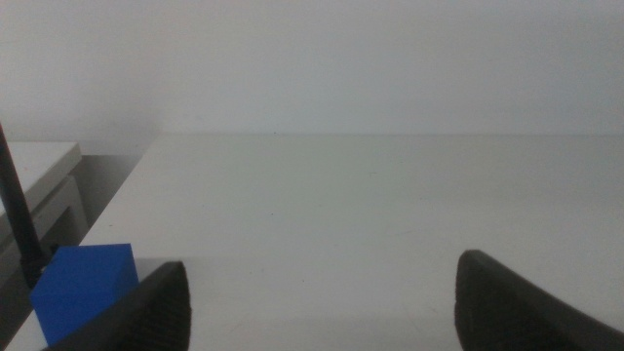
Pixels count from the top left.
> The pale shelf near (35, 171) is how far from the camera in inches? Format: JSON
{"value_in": 21.3}
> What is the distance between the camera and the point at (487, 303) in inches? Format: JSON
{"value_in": 3.9}
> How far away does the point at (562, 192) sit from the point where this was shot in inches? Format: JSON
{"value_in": 20.0}
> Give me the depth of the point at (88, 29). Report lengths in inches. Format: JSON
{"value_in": 22.6}
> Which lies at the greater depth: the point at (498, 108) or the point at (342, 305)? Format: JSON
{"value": "point at (498, 108)"}
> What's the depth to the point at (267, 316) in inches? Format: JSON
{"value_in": 13.4}
